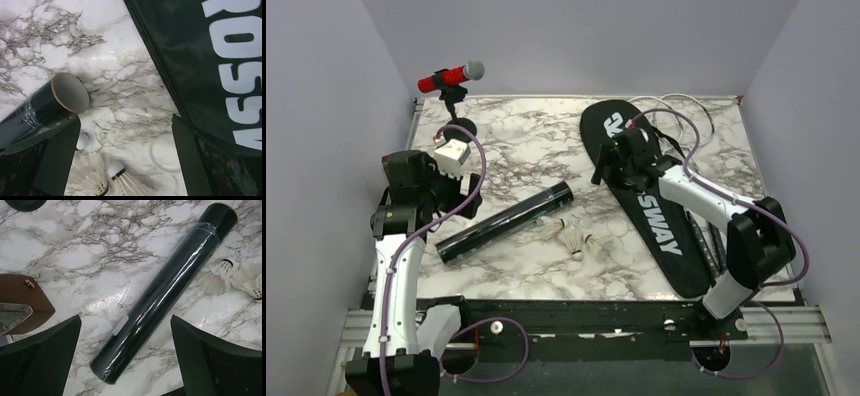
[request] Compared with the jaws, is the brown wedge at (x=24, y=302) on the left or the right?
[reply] Left.
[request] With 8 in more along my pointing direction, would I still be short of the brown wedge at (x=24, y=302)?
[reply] No.
